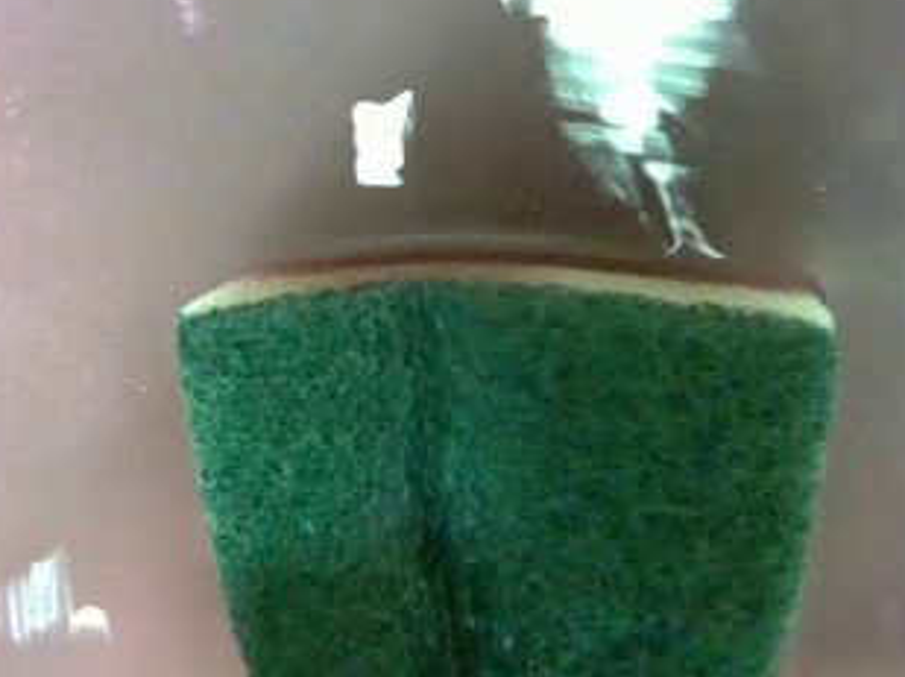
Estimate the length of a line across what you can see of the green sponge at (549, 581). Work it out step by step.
Physical size ~ 4.9 cm
Opposite edges: (224, 581), (801, 581)
Size in the image = 801 - 224 = 577 px
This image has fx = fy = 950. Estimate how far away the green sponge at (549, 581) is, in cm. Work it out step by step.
Distance = focal length * physical size / size in the image = 950 * 4.9 / 577 = 8.1 cm
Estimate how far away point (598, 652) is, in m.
0.08
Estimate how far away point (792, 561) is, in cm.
7.9
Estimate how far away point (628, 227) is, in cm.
9.9
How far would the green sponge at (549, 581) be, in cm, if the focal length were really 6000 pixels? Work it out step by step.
Distance = focal length * physical size / size in the image = 6000 * 4.9 / 577 = 51.0 cm
